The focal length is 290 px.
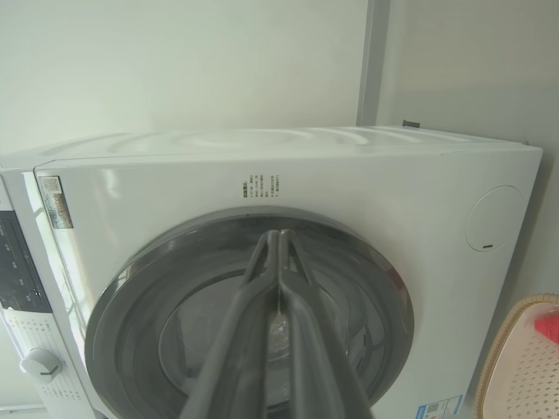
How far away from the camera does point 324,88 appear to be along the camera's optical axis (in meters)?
0.808

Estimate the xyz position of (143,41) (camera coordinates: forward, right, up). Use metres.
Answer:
(0.731, -0.350, 0.433)

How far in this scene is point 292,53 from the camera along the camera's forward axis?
764 millimetres

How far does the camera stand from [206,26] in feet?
2.401

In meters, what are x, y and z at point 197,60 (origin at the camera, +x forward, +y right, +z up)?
(0.759, -0.217, 0.398)

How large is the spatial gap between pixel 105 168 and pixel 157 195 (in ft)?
0.185

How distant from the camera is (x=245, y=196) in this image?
30.2 cm

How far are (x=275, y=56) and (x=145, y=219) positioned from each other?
63.4 centimetres

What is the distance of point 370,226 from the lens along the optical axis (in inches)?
13.41

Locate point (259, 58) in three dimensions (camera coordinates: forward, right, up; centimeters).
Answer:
(76.0, -5.3, 40.5)

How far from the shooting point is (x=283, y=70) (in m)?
0.776

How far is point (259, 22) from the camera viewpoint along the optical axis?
0.732m

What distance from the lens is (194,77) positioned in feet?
2.534

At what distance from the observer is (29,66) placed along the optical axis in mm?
721
